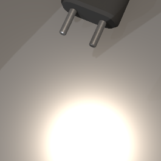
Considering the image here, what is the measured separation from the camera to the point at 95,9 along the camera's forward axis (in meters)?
0.17

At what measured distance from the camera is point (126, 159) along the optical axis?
0.17m

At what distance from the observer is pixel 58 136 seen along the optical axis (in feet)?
0.56

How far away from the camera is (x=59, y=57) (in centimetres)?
18.2

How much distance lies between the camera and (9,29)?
186mm

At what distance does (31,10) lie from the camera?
189mm

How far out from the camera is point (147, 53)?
183mm

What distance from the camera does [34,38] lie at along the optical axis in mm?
185
